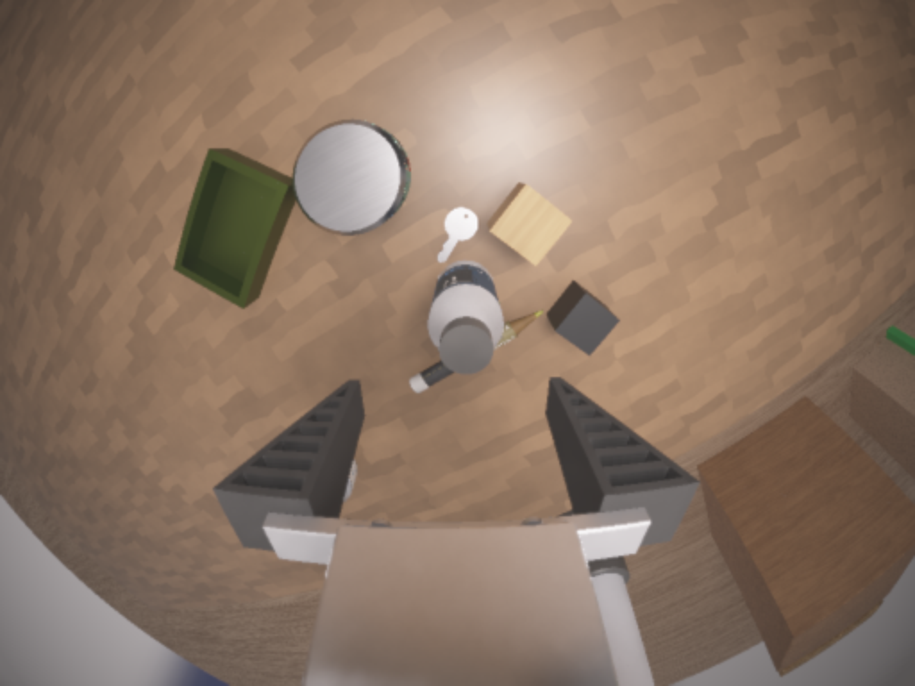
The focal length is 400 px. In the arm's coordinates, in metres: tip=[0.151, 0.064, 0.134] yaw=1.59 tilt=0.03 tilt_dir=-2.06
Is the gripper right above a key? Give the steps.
Key: at (458, 229)
Where the gripper would land: (457, 328)
Gap right in the image: about 0.000 m
Gap up in the image: about 0.036 m
Image right, in the arm's axes = (cos(yaw), sin(yaw)) = (cos(1.59), sin(1.59)) = (-0.019, 1.000)
Image up, in the arm's axes = (-sin(yaw), cos(yaw)) = (-1.000, -0.019)
Move = gap right * image right + gap up * image up = 0.000 * (-0.019, 1.000) + 0.036 * (-1.000, -0.019) = (-0.036, -0.001) m
New position = tip + move = (0.151, 0.064) + (-0.036, -0.001) = (0.115, 0.063) m
Length of the move = sqrt((-0.036)^2 + (-0.001)^2) = 0.036 m
Lined up (within 0.02 m)? 0.036 >= 0.02, so no
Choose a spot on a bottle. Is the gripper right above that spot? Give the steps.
Bottle: at (465, 317)
Where the gripper would land: (457, 328)
Gap right in the image: about 0.005 m
Gap up in the image: about 0.001 m
Image right, in the arm's axes = (cos(yaw), sin(yaw)) = (cos(1.59), sin(1.59)) = (-0.019, 1.000)
Image up, in the arm's axes = (-sin(yaw), cos(yaw)) = (-1.000, -0.019)
Move = gap right * image right + gap up * image up = 0.005 * (-0.019, 1.000) + 0.001 * (-1.000, -0.019) = (-0.001, 0.005) m
New position = tip + move = (0.151, 0.064) + (-0.001, 0.005) = (0.150, 0.069) m
Length of the move = sqrt((-0.001)^2 + 0.005^2) = 0.005 m
Lined up (within 0.02 m)? 0.005 < 0.02, so yes
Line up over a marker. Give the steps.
Marker: at (438, 370)
Where the gripper would land: (457, 328)
Gap right in the image: about -0.017 m
Gap up in the image: about -0.082 m
Image right, in the arm's axes = (cos(yaw), sin(yaw)) = (cos(1.59), sin(1.59)) = (-0.019, 1.000)
Image up, in the arm's axes = (-sin(yaw), cos(yaw)) = (-1.000, -0.019)
Move = gap right * image right + gap up * image up = -0.017 * (-0.019, 1.000) + (-0.082) * (-1.000, -0.019) = (0.082, -0.015) m
New position = tip + move = (0.151, 0.064) + (0.082, -0.015) = (0.233, 0.049) m
Length of the move = sqrt(0.082^2 + (-0.015)^2) = 0.083 m
Lined up to begin with (within 0.02 m)? 0.083 >= 0.02, so no
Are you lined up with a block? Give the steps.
Block: at (528, 222)
Where the gripper would land: (457, 328)
Gap right in the image: about 0.048 m
Gap up in the image: about 0.047 m
Image right, in the arm's axes = (cos(yaw), sin(yaw)) = (cos(1.59), sin(1.59)) = (-0.019, 1.000)
Image up, in the arm's axes = (-sin(yaw), cos(yaw)) = (-1.000, -0.019)
Move = gap right * image right + gap up * image up = 0.048 * (-0.019, 1.000) + 0.047 * (-1.000, -0.019) = (-0.048, 0.047) m
New position = tip + move = (0.151, 0.064) + (-0.048, 0.047) = (0.103, 0.111) m
Length of the move = sqrt((-0.048)^2 + 0.047^2) = 0.067 m
Lined up (within 0.02 m)? 0.067 >= 0.02, so no
